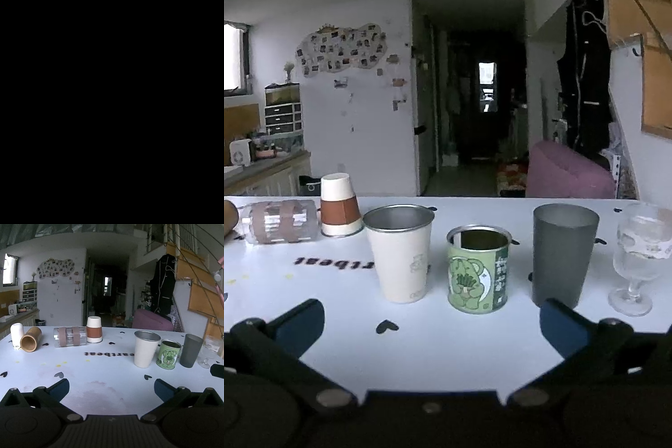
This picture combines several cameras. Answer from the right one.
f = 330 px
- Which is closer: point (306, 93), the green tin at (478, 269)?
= green tin at (478, 269)
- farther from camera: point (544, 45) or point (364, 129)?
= point (364, 129)
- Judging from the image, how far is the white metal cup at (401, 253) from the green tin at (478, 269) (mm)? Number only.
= 83
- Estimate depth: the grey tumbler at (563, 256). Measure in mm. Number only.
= 330
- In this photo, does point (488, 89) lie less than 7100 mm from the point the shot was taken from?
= Yes.
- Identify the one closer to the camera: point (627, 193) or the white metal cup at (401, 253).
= white metal cup at (401, 253)
